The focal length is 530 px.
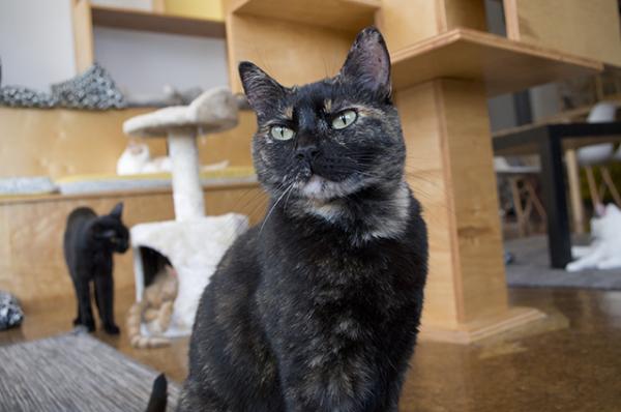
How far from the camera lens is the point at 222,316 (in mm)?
879

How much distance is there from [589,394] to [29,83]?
3987 millimetres

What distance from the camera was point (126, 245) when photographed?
208 centimetres

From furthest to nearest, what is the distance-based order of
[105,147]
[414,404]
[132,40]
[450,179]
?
1. [132,40]
2. [105,147]
3. [450,179]
4. [414,404]

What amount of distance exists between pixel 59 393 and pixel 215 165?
2.43 metres

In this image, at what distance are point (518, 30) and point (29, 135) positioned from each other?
2.98m

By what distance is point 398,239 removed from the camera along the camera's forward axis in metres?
0.81

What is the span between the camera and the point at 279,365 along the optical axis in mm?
771

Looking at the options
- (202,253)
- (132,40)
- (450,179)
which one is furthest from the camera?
(132,40)

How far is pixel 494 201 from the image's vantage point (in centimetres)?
159

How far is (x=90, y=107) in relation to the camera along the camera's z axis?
340 centimetres

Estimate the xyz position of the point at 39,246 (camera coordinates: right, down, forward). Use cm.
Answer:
(-149, 23, 293)

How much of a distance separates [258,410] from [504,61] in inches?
41.3

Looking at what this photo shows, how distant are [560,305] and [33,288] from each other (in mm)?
2605

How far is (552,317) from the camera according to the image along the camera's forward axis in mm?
1601

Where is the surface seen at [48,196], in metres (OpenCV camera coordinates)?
(-1.47, -0.06, 2.97)

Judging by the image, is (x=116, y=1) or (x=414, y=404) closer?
(x=414, y=404)

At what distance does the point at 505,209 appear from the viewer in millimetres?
6277

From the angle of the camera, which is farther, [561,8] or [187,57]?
[187,57]

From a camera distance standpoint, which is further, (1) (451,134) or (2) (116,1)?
(2) (116,1)

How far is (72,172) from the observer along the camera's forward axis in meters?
3.41

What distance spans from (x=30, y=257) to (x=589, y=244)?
313cm

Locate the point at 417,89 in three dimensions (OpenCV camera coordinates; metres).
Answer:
(0.31, -0.33, 1.52)
